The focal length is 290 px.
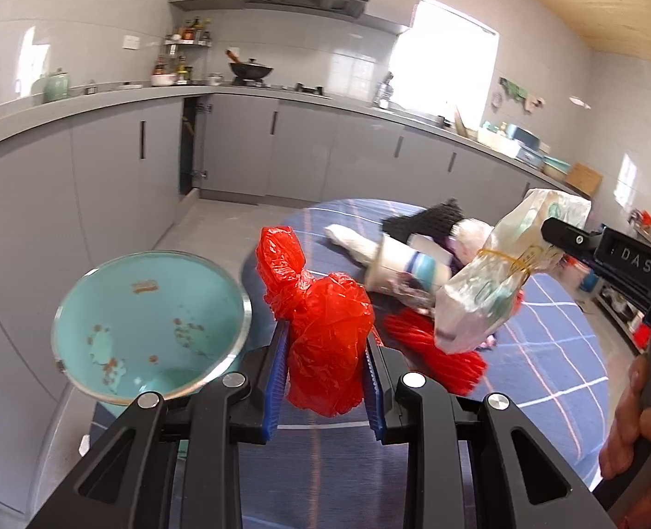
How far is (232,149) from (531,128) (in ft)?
9.466

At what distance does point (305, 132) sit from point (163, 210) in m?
0.984

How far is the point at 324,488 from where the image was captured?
16.4cm

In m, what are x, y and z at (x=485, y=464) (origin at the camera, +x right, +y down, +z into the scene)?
(0.040, 0.050, 0.049)

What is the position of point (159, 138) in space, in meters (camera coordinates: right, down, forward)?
(-0.707, -0.534, 0.981)

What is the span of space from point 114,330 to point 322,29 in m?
2.386

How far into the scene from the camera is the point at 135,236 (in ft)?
3.174

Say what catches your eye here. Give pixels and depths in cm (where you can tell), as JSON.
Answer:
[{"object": "crumpled red plastic bag", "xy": [321, 322], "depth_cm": 10.5}, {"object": "round counter", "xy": [552, 369], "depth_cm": 26.4}, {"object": "yellow rubber band", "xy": [497, 253]}, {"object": "teal bin", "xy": [150, 322], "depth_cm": 36.3}, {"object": "wok", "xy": [251, 70], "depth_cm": 152.8}, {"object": "paper cup", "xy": [395, 262], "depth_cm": 30.5}]

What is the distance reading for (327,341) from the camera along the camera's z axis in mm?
102

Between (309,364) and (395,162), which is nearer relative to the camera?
(309,364)

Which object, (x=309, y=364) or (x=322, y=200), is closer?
(x=309, y=364)

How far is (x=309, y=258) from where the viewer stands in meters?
0.358

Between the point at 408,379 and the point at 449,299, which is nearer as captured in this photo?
the point at 408,379

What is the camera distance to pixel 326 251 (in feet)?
1.255

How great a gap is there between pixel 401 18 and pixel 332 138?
43.09 inches

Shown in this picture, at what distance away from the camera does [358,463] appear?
0.551 ft

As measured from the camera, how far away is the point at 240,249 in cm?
145.3

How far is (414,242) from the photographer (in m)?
0.372
